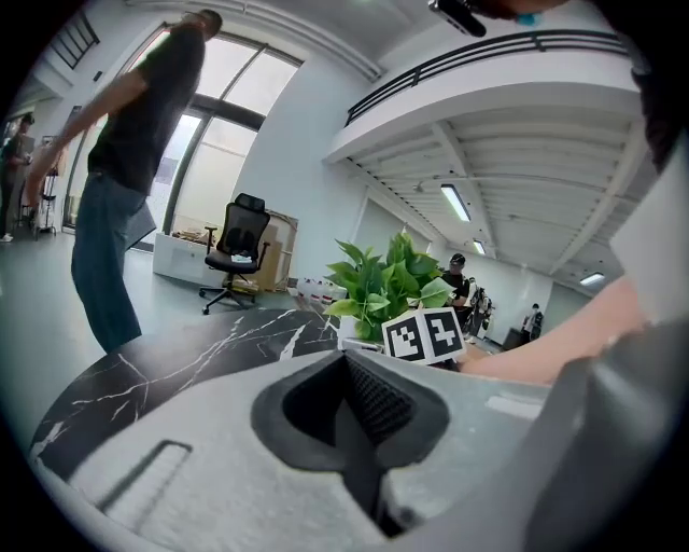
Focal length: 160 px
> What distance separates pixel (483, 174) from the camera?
about 166 cm
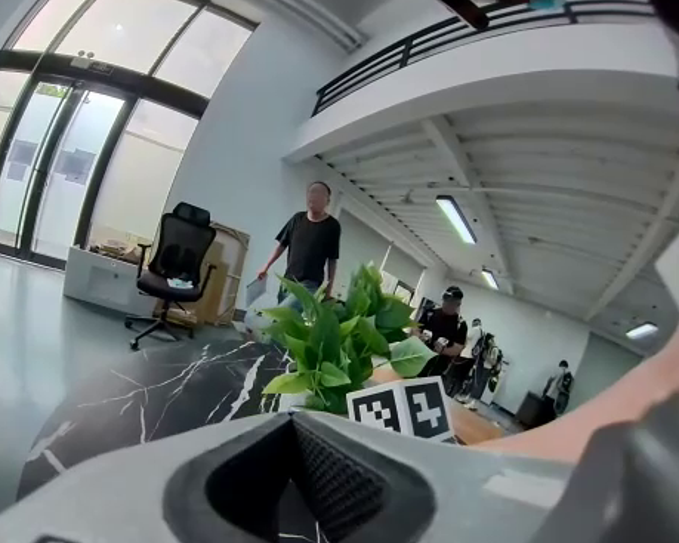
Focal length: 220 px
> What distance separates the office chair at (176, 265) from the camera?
about 172 cm
